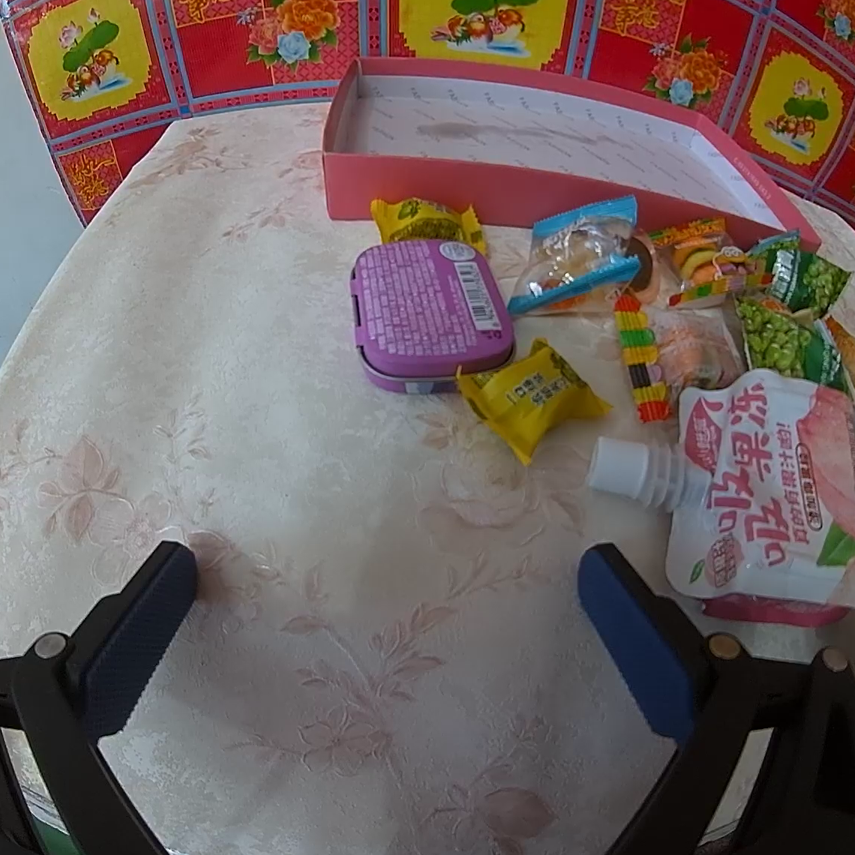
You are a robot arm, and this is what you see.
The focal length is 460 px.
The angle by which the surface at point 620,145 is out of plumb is 90 deg.
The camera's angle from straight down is 30 deg.
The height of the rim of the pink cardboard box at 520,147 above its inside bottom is 2.9 centimetres.
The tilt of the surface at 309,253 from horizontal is 0 deg.
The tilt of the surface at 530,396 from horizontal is 14 deg.
